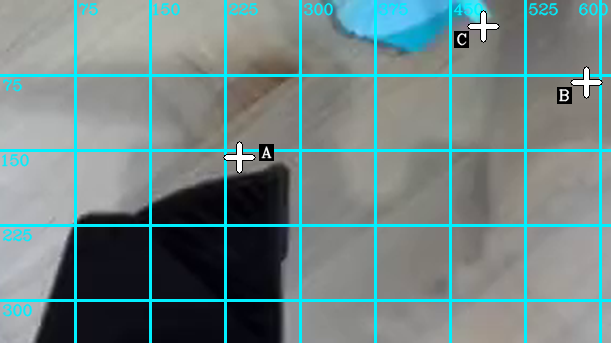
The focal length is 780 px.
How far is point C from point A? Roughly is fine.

roughly 6 inches

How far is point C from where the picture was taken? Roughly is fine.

About 17 inches.

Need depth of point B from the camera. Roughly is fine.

Roughly 17 inches.

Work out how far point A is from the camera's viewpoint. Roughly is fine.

16 inches.

